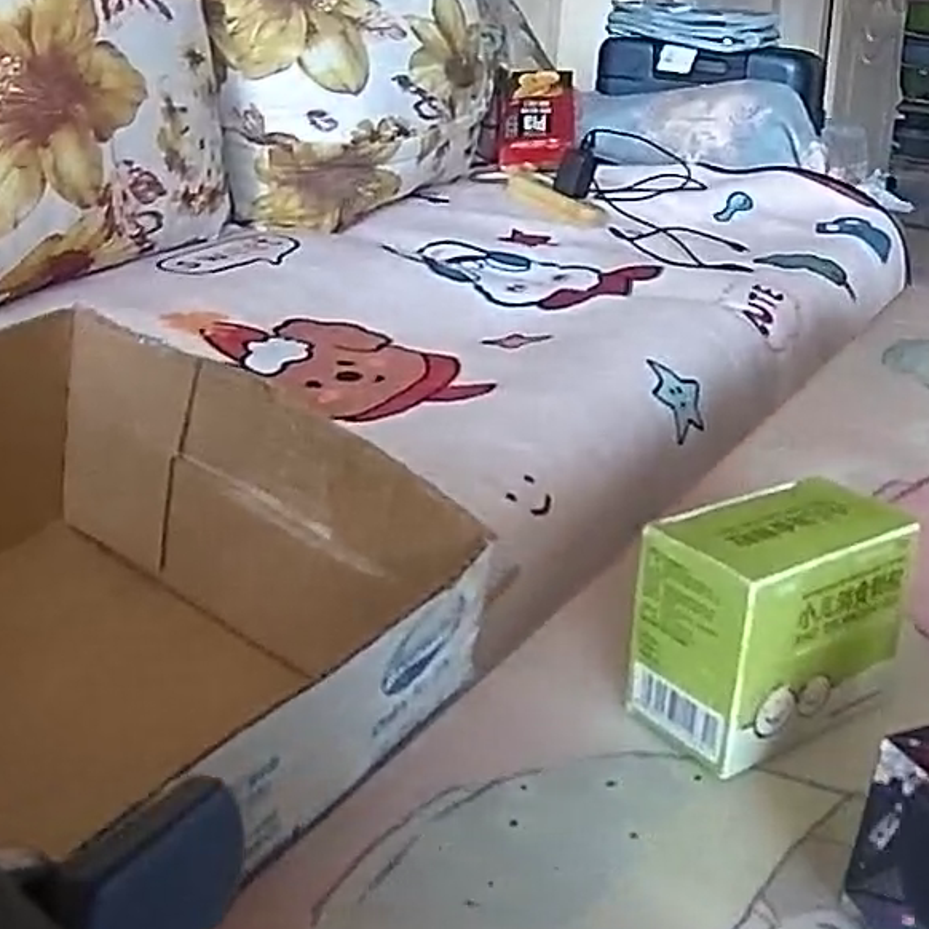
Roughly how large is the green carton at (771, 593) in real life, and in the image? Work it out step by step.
Actual span ≈ 9.3 cm
Edge pixels: (745, 771), (788, 482)
Apparent span = sqrt((788 - 745)^2 + (771 - 482)^2) = 292 px
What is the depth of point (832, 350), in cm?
133.0
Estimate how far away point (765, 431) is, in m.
0.63
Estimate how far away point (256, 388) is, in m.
0.40
